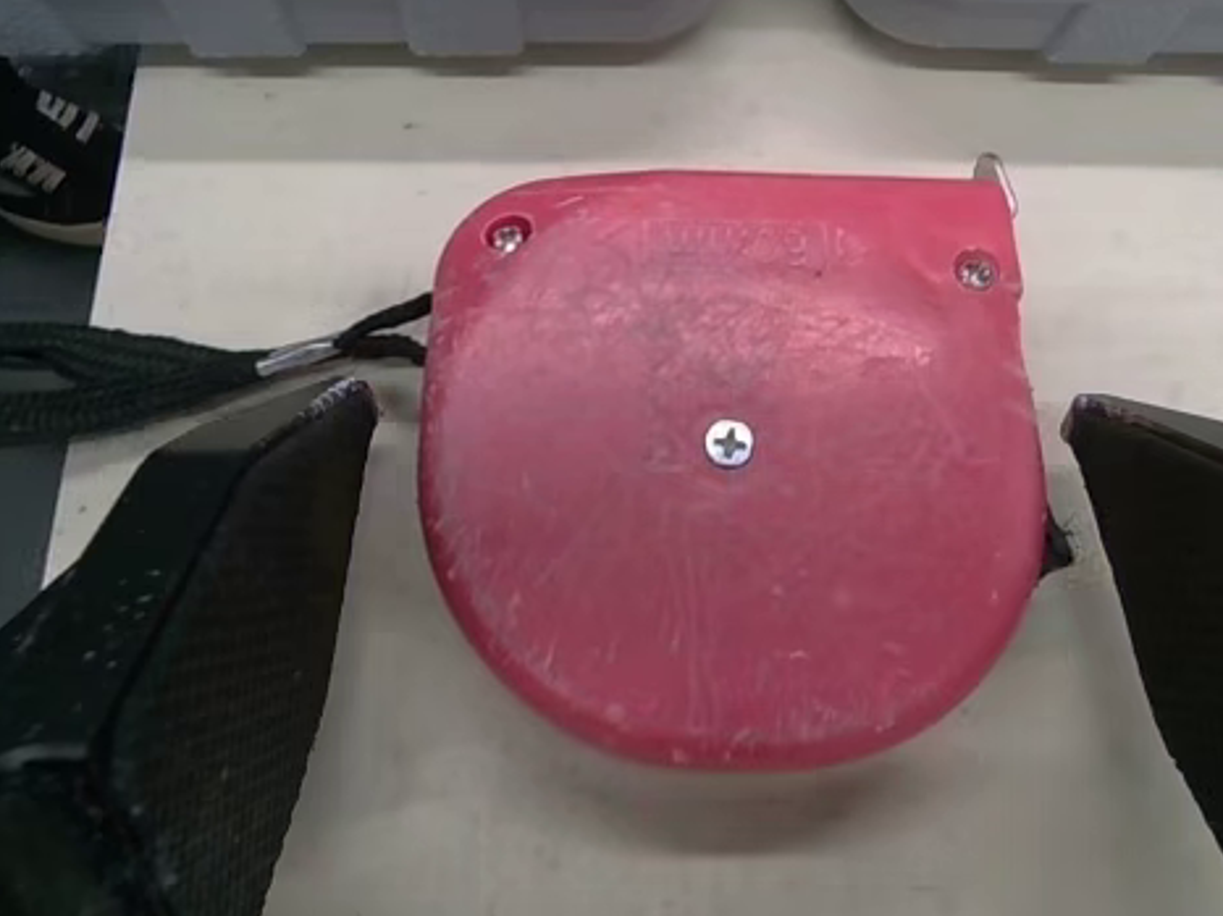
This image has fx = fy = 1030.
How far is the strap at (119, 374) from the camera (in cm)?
11.4
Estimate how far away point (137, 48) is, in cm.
12.2
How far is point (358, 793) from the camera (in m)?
0.09
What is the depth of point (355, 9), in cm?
10.9
